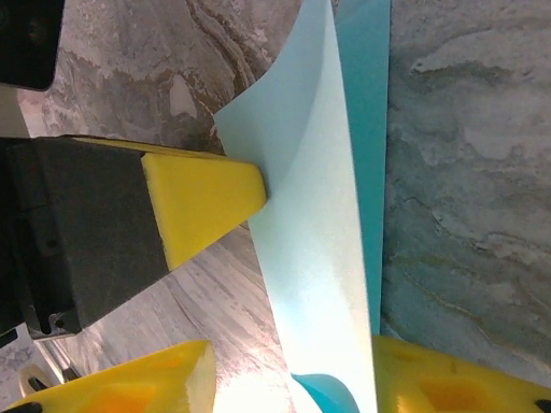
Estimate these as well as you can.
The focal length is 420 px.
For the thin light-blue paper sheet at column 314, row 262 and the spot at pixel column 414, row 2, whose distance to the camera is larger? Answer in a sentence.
Comparing how far the thin light-blue paper sheet at column 314, row 262 and the spot at pixel column 414, row 2 are from the camera, the farther is the thin light-blue paper sheet at column 314, row 262.
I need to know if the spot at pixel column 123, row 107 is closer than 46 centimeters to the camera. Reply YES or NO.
YES.
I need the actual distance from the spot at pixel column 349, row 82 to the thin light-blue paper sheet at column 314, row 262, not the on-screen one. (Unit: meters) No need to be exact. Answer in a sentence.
The thin light-blue paper sheet at column 314, row 262 lies at a distance from the spot at pixel column 349, row 82 of about 0.06 meters.
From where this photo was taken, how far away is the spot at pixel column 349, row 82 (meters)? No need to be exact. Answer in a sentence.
In this image, the depth of the spot at pixel column 349, row 82 is roughly 0.11 meters.
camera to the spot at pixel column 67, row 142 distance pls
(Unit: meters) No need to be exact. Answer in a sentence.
The spot at pixel column 67, row 142 sits 0.12 meters from the camera.
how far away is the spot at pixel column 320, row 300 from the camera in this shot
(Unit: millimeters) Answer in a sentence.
In this image, the depth of the spot at pixel column 320, row 300 is roughly 139 millimeters.
